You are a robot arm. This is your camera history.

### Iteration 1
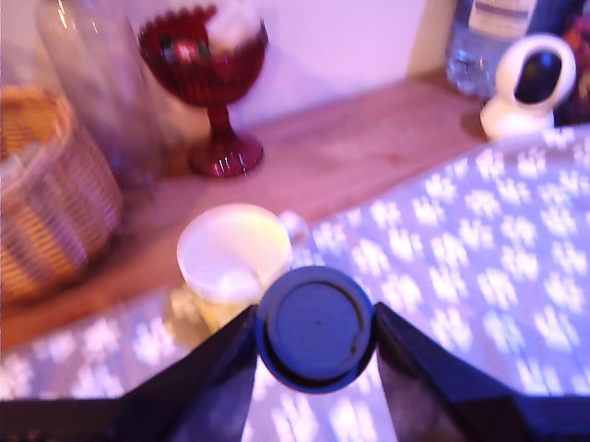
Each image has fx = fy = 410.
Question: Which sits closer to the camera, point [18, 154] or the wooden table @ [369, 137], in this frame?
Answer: point [18, 154]

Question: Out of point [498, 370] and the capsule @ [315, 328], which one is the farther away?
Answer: point [498, 370]

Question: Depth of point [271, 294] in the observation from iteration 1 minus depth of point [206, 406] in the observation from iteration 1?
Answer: 4.1 cm

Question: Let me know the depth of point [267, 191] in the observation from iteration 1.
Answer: 46.7 cm


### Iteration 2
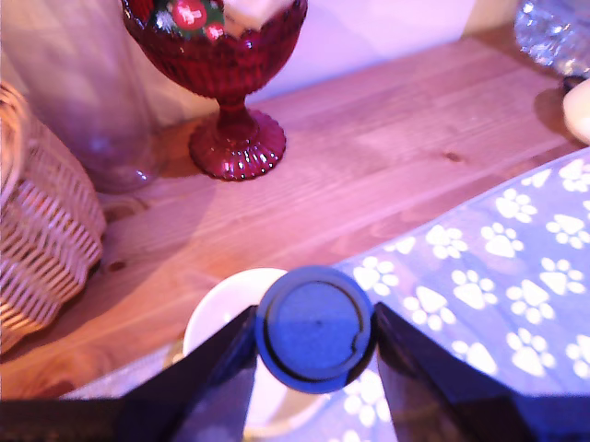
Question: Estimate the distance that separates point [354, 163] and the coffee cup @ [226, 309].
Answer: 20.8 cm

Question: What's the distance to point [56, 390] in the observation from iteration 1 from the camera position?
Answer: 31.0 cm


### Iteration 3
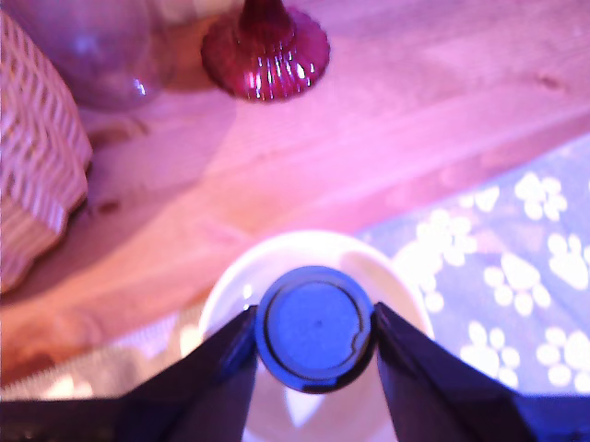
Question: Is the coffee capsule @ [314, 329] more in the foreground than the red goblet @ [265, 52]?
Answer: yes


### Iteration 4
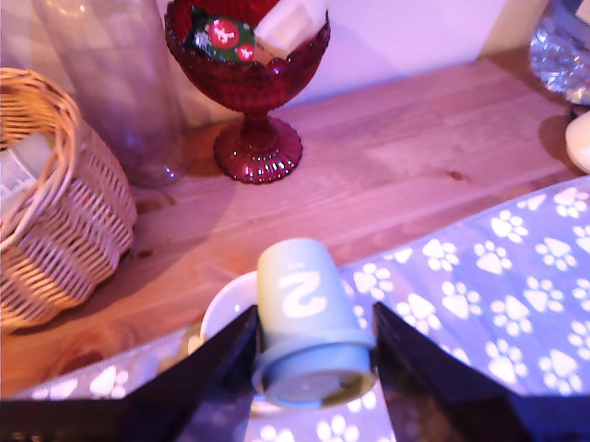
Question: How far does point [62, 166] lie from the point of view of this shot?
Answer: 26.0 cm

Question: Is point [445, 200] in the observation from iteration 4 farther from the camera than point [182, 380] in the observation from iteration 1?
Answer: yes


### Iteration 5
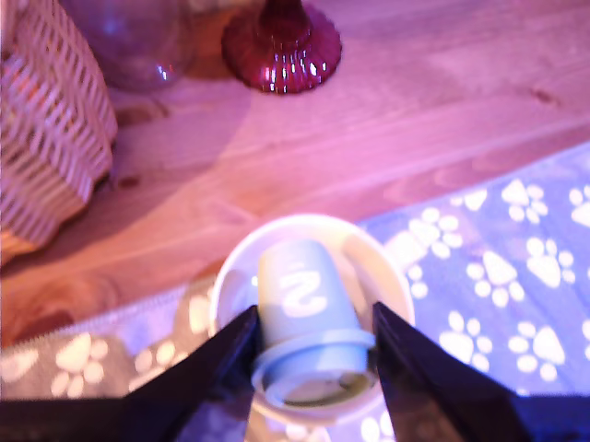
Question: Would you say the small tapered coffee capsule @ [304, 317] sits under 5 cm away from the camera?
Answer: no

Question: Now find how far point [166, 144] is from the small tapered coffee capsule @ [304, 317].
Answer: 21.3 cm

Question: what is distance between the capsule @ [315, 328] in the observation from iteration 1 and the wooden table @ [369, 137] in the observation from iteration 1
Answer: 44.6 cm

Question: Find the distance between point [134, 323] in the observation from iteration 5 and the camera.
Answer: 23.3 cm

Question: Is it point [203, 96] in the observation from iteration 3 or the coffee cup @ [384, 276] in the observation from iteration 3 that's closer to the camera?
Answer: the coffee cup @ [384, 276] in the observation from iteration 3

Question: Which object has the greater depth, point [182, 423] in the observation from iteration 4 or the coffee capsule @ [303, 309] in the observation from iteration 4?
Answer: the coffee capsule @ [303, 309] in the observation from iteration 4

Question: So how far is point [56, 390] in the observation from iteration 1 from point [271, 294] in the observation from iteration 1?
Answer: 27.4 cm

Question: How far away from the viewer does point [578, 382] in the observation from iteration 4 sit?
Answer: 31.4 cm

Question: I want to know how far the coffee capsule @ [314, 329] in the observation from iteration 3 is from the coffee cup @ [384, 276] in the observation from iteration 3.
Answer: 4.9 cm

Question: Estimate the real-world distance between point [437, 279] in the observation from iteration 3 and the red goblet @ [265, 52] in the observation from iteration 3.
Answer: 18.3 cm

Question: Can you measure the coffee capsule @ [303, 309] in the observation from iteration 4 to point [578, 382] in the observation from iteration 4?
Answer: 30.7 cm

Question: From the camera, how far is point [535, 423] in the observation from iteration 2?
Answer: 5.4 cm

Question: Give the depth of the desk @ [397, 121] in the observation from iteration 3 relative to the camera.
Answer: 28.3 cm

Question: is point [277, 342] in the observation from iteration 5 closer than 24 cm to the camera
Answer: yes

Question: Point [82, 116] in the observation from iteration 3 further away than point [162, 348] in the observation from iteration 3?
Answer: yes

